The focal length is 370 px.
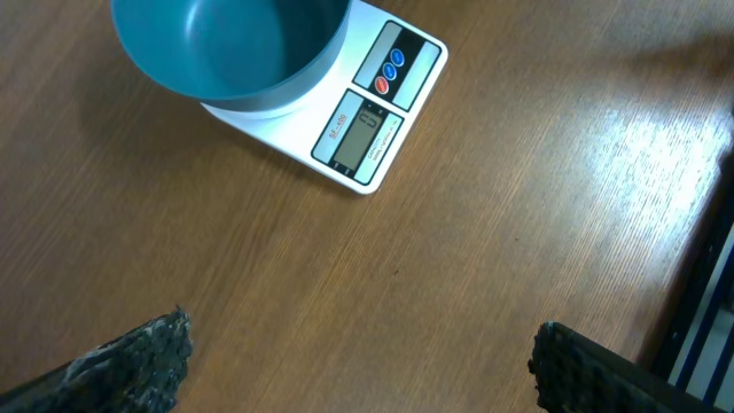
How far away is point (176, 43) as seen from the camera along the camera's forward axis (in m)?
0.296

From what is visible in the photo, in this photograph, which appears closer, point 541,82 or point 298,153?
point 298,153

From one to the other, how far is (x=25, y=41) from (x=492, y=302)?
510mm

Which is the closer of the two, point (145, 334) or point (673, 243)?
point (145, 334)

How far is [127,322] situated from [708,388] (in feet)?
1.537

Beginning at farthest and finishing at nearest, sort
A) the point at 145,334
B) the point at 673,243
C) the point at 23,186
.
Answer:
the point at 23,186 > the point at 673,243 > the point at 145,334

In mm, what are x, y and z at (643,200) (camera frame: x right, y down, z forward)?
(235, -6, 314)

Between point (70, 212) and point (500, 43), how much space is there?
1.394 ft

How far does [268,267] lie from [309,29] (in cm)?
20.4

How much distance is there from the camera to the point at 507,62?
1.115ft

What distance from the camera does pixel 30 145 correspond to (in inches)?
13.78

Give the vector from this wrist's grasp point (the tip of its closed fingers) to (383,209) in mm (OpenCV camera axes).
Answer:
(15, -32, 228)

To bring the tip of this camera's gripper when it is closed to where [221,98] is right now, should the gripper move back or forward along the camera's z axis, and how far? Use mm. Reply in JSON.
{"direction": "forward", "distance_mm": 140}

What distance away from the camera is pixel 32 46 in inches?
14.44

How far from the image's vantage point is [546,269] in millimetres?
309

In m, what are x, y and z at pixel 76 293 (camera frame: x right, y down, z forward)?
(-0.257, 0.076, 0.324)

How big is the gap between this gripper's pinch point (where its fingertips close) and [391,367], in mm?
229

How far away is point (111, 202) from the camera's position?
1.104 ft

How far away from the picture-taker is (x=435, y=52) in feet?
1.076

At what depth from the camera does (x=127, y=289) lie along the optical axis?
0.323 metres

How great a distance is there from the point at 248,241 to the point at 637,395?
0.986 ft

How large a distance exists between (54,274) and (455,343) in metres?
0.355

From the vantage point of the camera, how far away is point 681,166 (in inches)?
12.50

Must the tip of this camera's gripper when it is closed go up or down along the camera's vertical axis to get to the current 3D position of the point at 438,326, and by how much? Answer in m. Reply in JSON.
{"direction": "down", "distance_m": 0.064}

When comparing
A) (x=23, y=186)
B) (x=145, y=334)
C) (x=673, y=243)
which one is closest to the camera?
(x=145, y=334)

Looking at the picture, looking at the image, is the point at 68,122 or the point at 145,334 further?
the point at 68,122

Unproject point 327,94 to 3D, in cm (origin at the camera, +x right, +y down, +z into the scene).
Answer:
(-3.5, -9.6, 31.8)
